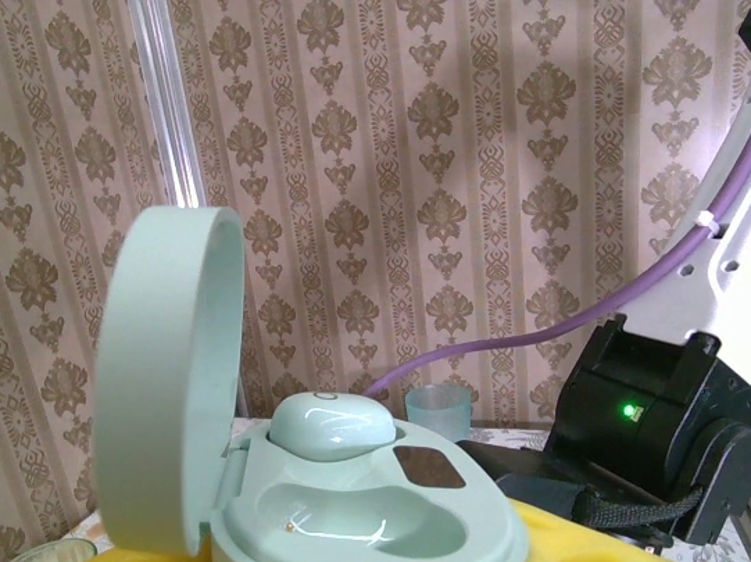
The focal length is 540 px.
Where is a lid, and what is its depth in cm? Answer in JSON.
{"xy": [168, 350], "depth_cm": 4.9}
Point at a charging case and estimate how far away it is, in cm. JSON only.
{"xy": [428, 544], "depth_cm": 6.3}
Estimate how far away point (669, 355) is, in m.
0.24
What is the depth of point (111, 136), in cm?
73.9
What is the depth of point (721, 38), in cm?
58.7
